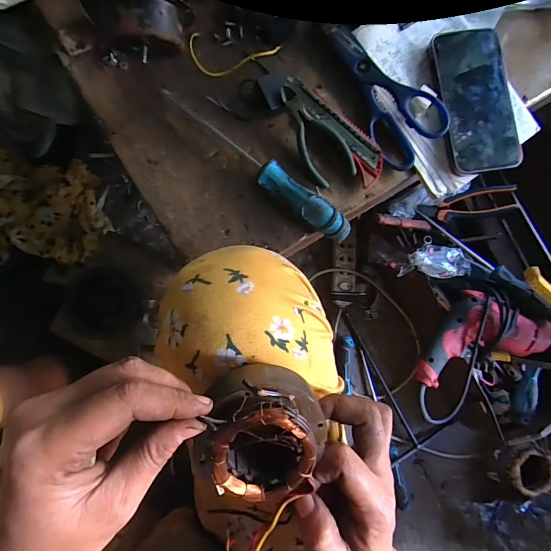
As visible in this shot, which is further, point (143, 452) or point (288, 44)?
point (288, 44)

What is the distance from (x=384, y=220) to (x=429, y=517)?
23.47 inches

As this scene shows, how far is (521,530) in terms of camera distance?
0.57 m

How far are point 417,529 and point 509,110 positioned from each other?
0.74 metres

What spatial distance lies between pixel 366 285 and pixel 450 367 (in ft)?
0.72

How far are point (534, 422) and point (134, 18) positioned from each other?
0.78m

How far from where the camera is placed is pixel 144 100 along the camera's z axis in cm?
37.4

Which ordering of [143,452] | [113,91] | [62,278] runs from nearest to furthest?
[143,452], [113,91], [62,278]

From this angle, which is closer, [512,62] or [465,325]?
[512,62]

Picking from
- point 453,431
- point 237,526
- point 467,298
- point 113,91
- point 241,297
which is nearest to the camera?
point 241,297

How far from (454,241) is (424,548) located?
1.964 ft

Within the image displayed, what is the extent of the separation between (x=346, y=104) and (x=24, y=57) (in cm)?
54.1

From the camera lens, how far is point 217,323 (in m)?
0.22

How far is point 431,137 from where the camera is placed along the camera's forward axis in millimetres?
373

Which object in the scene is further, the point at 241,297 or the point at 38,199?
the point at 38,199

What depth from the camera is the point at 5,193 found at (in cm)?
58.0

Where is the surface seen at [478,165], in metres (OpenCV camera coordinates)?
(0.224, -0.121, 0.373)

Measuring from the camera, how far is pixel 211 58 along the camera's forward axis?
1.260ft

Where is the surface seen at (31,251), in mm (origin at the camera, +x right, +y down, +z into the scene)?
(-449, -45, 623)

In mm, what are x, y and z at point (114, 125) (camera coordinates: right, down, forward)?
(-175, -162, 367)

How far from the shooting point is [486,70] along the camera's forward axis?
0.38 metres

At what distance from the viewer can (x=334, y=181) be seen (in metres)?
0.38

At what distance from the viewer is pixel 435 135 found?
1.215 ft
